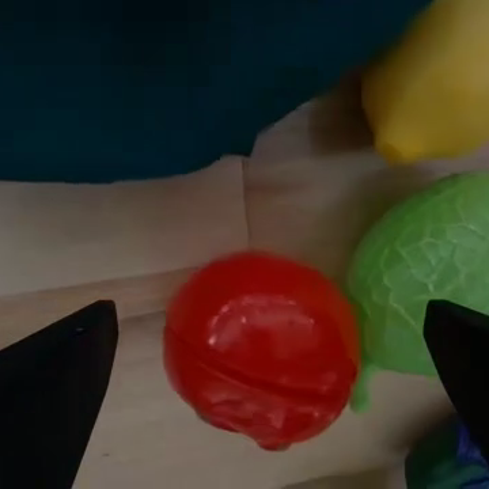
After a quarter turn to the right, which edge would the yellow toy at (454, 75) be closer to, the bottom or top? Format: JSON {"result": "bottom"}
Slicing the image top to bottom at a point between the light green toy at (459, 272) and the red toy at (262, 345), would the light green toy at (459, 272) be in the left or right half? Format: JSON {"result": "right"}
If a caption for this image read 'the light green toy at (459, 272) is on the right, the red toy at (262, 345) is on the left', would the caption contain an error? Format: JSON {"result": "no"}
